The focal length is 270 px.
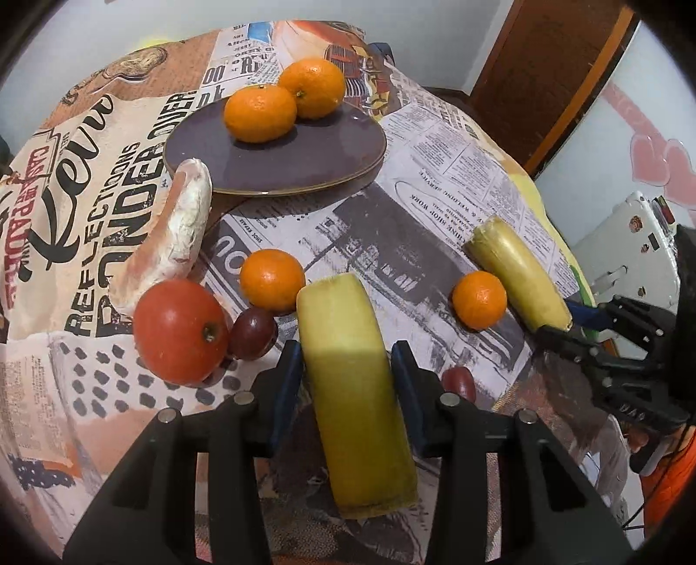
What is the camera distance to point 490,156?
27.3 centimetres

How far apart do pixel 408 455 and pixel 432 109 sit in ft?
1.201

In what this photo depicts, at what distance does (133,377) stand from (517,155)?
2193 millimetres

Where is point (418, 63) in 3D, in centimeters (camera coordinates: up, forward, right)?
(144.4, 129.8, 46.4)

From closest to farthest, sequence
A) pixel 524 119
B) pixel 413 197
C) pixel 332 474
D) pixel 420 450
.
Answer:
pixel 420 450 < pixel 332 474 < pixel 413 197 < pixel 524 119

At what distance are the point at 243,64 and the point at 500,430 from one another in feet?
1.549

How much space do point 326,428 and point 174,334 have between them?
0.073m

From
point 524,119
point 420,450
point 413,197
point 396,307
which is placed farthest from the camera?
point 524,119

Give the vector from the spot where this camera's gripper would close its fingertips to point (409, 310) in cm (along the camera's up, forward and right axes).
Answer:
(1.6, 2.8, 3.7)

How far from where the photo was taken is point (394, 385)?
0.104 metres

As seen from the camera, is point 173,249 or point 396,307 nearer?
point 173,249

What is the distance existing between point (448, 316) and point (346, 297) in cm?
8.3

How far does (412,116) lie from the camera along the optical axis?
0.271m

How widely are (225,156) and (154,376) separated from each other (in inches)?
6.77

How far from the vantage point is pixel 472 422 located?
0.211 feet

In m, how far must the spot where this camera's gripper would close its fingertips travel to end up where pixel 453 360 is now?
0.068

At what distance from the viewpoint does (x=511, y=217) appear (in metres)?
0.223

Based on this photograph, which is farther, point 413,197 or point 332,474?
point 413,197

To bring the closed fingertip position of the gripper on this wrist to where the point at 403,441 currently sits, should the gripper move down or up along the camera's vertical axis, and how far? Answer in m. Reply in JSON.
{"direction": "down", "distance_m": 0.031}

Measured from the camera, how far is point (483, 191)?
0.756ft

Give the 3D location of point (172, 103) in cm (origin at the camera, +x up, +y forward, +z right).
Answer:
(22.7, 23.0, -22.7)

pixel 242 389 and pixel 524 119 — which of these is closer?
pixel 242 389

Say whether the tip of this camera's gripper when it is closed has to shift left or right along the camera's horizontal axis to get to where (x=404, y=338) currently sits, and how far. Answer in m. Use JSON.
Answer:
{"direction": "right", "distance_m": 0.032}

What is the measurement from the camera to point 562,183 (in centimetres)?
87.6

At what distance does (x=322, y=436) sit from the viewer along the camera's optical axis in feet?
0.321

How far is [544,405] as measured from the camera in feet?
0.479

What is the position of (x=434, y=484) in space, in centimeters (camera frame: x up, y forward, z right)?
(-10.4, 10.1, 4.4)
